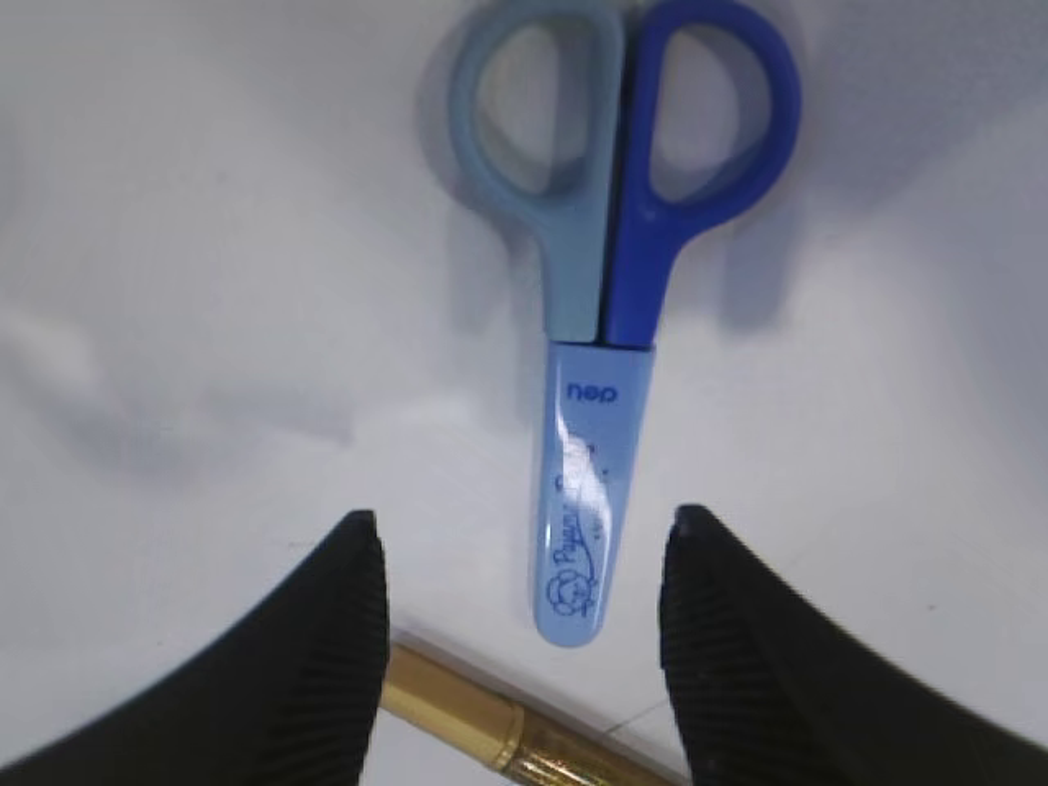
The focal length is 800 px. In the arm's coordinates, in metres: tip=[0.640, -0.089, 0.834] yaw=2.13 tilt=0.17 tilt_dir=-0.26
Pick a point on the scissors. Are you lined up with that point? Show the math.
Scissors: at (609, 236)
Going straight down, the gripper lands at: (535, 426)
Gap right in the image ≈ 0.011 m
Gap up in the image ≈ 0.034 m
Image right, in the arm's axes = (cos(yaw), sin(yaw)) = (cos(2.13), sin(2.13)) = (-0.531, 0.848)
Image up, in the arm's axes = (-sin(yaw), cos(yaw)) = (-0.848, -0.531)
Move = gap right × image right + gap up × image up = 0.011 × (-0.531, 0.848) + 0.034 × (-0.848, -0.531) = (-0.035, -0.009) m
New position = tip + move = (0.640, -0.089) + (-0.035, -0.009) = (0.605, -0.098) m
Distance to move = √((-0.035)² + (-0.009)²) = 0.036 m
Lined up (within 0.02 m)? 0.036 ≥ 0.02, so no
